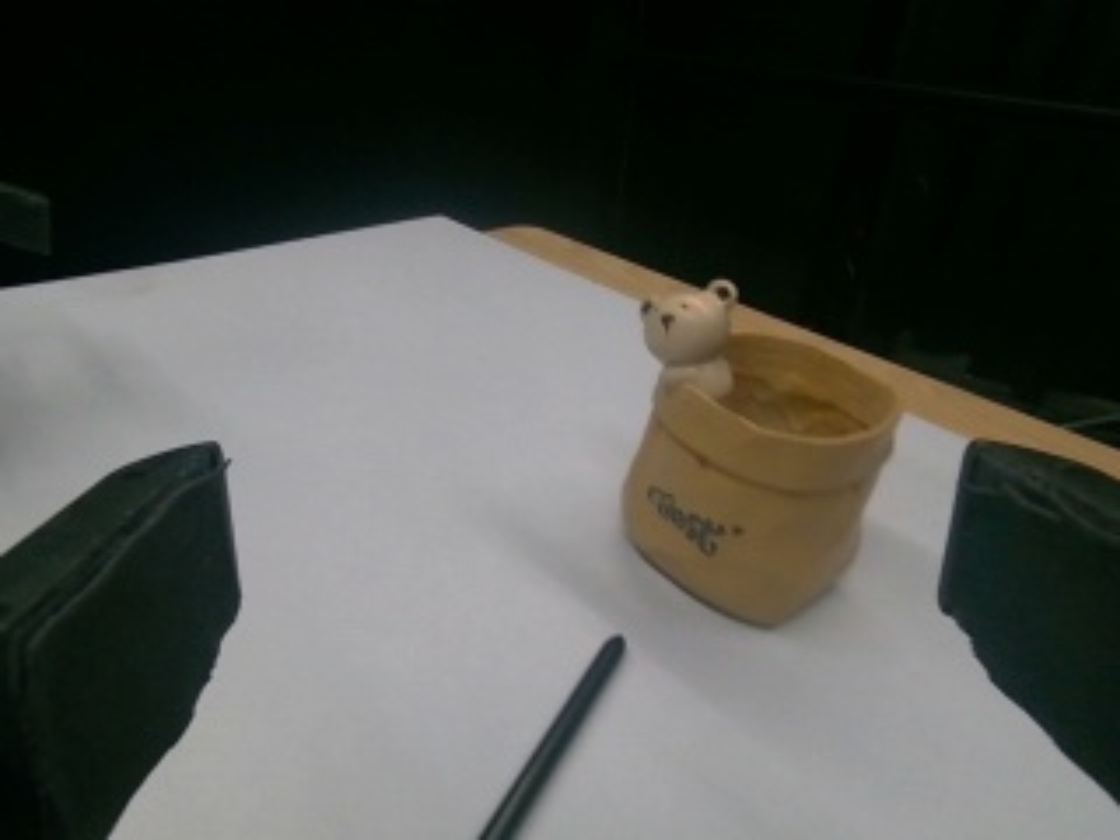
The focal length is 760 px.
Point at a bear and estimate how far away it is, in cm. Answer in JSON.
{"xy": [684, 316], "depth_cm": 24.0}
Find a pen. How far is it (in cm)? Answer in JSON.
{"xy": [530, 778], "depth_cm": 20.2}
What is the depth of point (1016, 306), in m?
1.830
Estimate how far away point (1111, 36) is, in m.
1.533
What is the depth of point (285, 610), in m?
0.259
